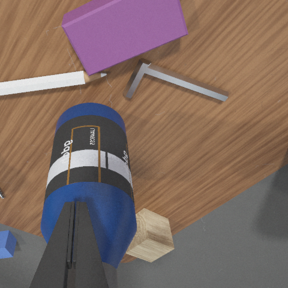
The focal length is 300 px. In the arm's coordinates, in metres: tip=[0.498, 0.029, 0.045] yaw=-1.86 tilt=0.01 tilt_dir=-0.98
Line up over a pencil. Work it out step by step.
Pencil: at (14, 87)
Going straight down, the gripper lands at: (83, 83)
Gap right in the picture ≈ -0.045 m
Gap up in the picture ≈ 0.002 m
Picture right, in the arm's axes = (cos(yaw), sin(yaw)) = (cos(-1.86), sin(-1.86)) = (-0.285, -0.958)
Picture up, in the arm's axes = (-sin(yaw), cos(yaw)) = (0.958, -0.285)
Move = gap right * picture right + gap up * picture up = -0.045 * (-0.285, -0.958) + 0.002 * (0.958, -0.285) = (0.015, 0.043) m
Goal = tip + move = (0.498, 0.029) + (0.015, 0.043) = (0.513, 0.072) m
Distance to move = sqrt(0.015^2 + 0.043^2) = 0.046 m
Already lined up (within 0.02 m)? 0.046 >= 0.02, so no
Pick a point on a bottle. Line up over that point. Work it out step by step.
Bottle: at (93, 180)
Going straight down, the gripper lands at: (83, 83)
Gap right in the picture ≈ 0.007 m
Gap up in the picture ≈ -0.017 m
Picture right, in the arm's axes = (cos(yaw), sin(yaw)) = (cos(-1.86), sin(-1.86)) = (-0.285, -0.958)
Picture up, in the arm's axes = (-sin(yaw), cos(yaw)) = (0.958, -0.285)
Move = gap right * picture right + gap up * picture up = 0.007 * (-0.285, -0.958) + (-0.017) * (0.958, -0.285) = (-0.018, -0.002) m
Goal = tip + move = (0.498, 0.029) + (-0.018, -0.002) = (0.480, 0.027) m
Distance to move = sqrt((-0.018)^2 + (-0.002)^2) = 0.018 m
Already lined up (within 0.02 m)? 0.018 < 0.02, so yes
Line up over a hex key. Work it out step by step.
Hex key: at (172, 79)
Going straight down, the gripper lands at: (83, 83)
Gap right in the picture ≈ 0.058 m
Gap up in the picture ≈ 0.007 m
Picture right, in the arm's axes = (cos(yaw), sin(yaw)) = (cos(-1.86), sin(-1.86)) = (-0.285, -0.958)
Picture up, in the arm's axes = (-sin(yaw), cos(yaw)) = (0.958, -0.285)
Move = gap right * picture right + gap up * picture up = 0.058 * (-0.285, -0.958) + 0.007 * (0.958, -0.285) = (-0.010, -0.058) m
Goal = tip + move = (0.498, 0.029) + (-0.010, -0.058) = (0.488, -0.029) m
Distance to move = sqrt((-0.010)^2 + (-0.058)^2) = 0.059 m
Already lined up (within 0.02 m)? 0.059 >= 0.02, so no
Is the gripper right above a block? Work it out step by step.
Block: at (121, 30)
Going straight down, the gripper lands at: (83, 83)
Gap right in the picture ≈ 0.022 m
Gap up in the picture ≈ 0.044 m
Picture right, in the arm's axes = (cos(yaw), sin(yaw)) = (cos(-1.86), sin(-1.86)) = (-0.285, -0.958)
Picture up, in the arm's axes = (-sin(yaw), cos(yaw)) = (0.958, -0.285)
Move = gap right * picture right + gap up * picture up = 0.022 * (-0.285, -0.958) + 0.044 * (0.958, -0.285) = (0.036, -0.034) m
Goal = tip + move = (0.498, 0.029) + (0.036, -0.034) = (0.534, -0.005) m
Distance to move = sqrt(0.036^2 + (-0.034)^2) = 0.050 m
Lined up (within 0.02 m)? 0.050 >= 0.02, so no
